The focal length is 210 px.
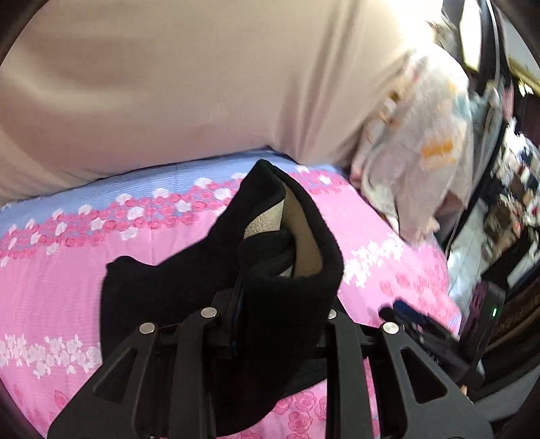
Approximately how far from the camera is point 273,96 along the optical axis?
403mm

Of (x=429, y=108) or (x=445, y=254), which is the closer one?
(x=429, y=108)

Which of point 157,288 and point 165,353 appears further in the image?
point 157,288

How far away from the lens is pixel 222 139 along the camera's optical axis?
442 millimetres

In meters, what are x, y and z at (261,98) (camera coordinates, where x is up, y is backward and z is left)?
(0.262, -0.391, 0.017)

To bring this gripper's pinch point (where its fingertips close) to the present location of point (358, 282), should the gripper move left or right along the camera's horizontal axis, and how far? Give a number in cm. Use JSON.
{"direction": "right", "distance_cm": 16.6}

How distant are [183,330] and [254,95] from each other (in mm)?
432

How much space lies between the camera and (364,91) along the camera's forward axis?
454 millimetres

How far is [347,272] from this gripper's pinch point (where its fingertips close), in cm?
28.2

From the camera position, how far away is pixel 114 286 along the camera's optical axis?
0.232m

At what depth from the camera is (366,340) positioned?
66mm

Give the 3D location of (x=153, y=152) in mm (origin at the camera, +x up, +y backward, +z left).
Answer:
(144, -377, 247)

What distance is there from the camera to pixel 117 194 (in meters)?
0.385

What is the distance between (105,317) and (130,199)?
0.897ft

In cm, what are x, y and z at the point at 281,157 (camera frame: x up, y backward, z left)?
(19.0, -61.1, -3.7)

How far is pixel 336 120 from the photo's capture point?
0.507 metres

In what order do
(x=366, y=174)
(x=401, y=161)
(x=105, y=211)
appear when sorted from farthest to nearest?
(x=366, y=174)
(x=401, y=161)
(x=105, y=211)

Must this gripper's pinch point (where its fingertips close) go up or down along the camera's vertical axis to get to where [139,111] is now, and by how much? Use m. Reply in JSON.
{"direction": "up", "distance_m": 0.227}

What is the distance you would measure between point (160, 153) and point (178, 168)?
8.4cm

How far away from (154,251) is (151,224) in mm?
70

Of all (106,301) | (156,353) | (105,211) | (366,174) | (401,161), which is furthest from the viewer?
(366,174)

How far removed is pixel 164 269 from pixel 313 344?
10.52 inches

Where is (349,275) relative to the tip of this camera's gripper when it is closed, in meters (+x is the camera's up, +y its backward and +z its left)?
(-0.068, -0.226, -0.148)

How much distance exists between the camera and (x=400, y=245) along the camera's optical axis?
1.477 ft

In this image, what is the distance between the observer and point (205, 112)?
13.91 inches

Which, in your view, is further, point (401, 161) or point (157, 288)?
point (401, 161)

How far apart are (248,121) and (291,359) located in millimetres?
460
